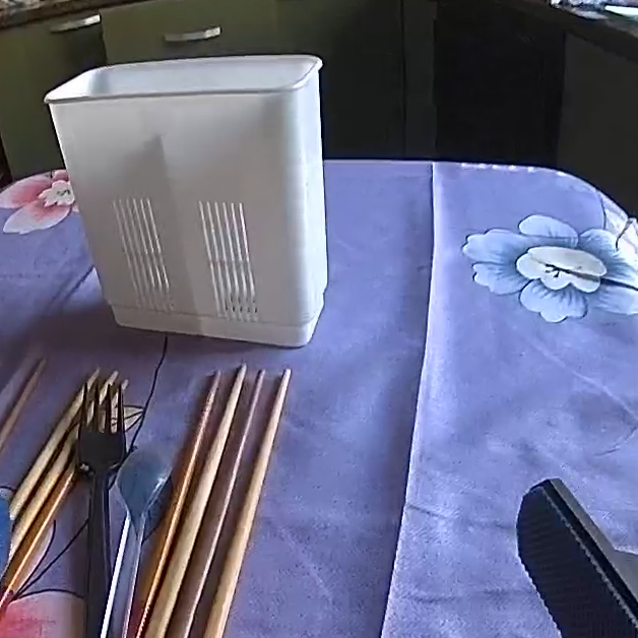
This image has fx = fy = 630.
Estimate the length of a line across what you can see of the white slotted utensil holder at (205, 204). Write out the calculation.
Real span ≈ 16.5 cm
Edges: (183, 59), (189, 334)
Apparent span = √((189 − 183)² + (334 − 59)²) = 275 px
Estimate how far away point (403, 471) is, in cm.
28.7
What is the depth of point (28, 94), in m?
1.705
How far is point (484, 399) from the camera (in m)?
0.317
